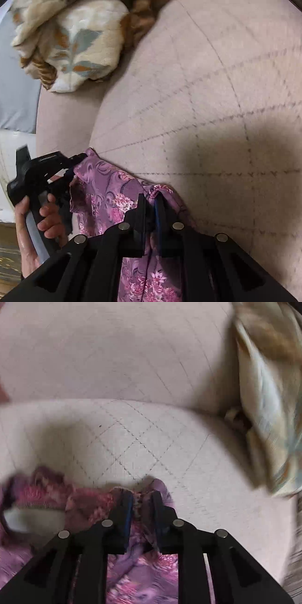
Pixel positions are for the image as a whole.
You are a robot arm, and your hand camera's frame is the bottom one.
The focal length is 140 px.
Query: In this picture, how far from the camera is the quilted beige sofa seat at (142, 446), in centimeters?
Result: approx. 16.5 centimeters
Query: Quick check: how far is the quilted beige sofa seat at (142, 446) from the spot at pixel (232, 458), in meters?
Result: approx. 0.146 meters
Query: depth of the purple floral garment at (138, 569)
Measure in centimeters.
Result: approx. 9.2 centimeters
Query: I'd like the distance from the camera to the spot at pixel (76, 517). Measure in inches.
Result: approx. 4.0 inches
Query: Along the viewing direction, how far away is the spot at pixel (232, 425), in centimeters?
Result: approx. 21.7 centimeters
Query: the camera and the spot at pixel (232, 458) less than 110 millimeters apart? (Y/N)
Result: N
